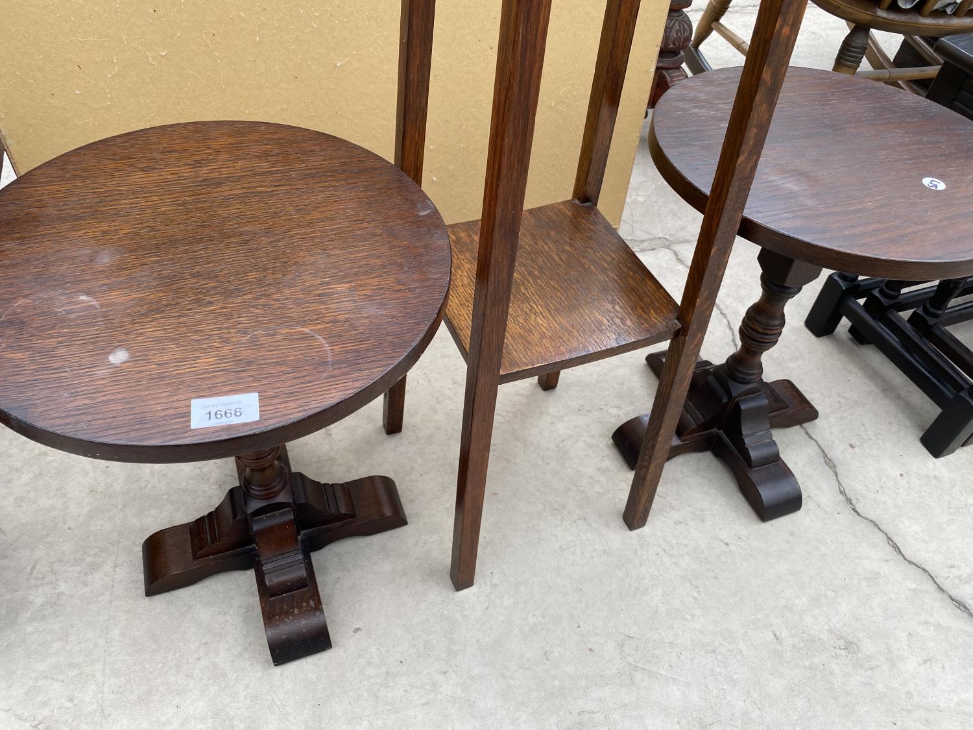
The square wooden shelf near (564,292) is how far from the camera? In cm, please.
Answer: 134.5 cm.
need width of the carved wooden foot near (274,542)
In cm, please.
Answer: 33.3 cm.
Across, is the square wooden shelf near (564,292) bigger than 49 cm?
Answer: No.
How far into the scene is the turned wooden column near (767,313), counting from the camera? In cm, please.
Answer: 154.4 cm.
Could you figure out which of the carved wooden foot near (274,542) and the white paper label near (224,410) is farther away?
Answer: The carved wooden foot.
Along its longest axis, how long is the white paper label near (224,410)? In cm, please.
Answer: 6.4 cm.
